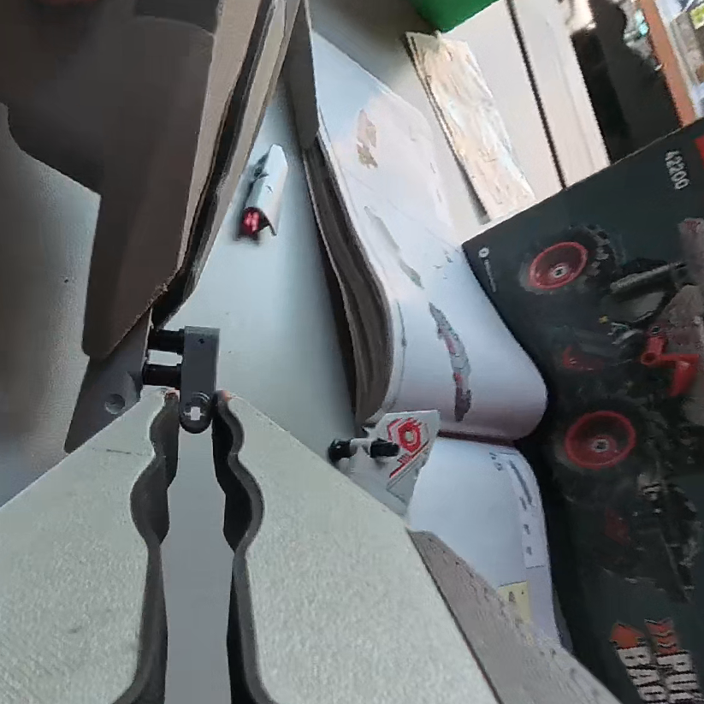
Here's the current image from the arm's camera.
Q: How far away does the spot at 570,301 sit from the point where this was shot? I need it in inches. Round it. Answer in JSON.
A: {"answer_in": 14}
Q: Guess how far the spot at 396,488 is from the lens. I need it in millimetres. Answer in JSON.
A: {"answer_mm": 235}
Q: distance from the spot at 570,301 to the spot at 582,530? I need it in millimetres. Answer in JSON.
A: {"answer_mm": 108}
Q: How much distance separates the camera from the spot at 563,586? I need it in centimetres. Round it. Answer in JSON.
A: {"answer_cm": 35}
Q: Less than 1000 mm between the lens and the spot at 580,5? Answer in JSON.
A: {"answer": false}
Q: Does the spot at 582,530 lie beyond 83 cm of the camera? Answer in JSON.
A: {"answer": false}
